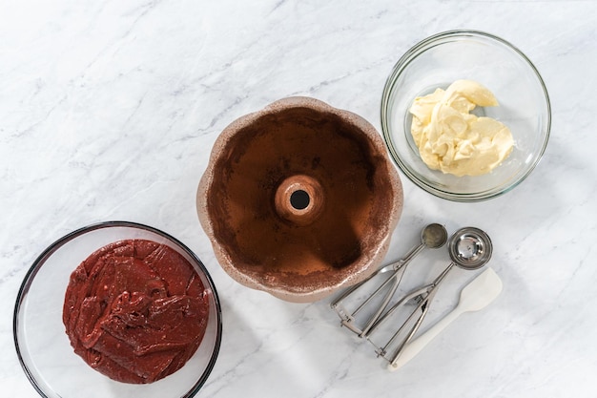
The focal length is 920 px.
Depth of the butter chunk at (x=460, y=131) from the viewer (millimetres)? Its depth is about 1121 millimetres.
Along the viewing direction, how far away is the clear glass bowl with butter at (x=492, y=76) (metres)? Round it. It's 1.17 metres away.
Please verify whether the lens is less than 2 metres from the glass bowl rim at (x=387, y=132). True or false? True.
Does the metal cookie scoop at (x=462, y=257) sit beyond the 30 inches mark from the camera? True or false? True.
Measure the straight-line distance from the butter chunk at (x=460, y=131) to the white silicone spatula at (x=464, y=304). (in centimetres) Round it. roughly 23 centimetres
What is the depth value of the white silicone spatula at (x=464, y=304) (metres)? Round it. It's roughly 1.19 metres from the lens.
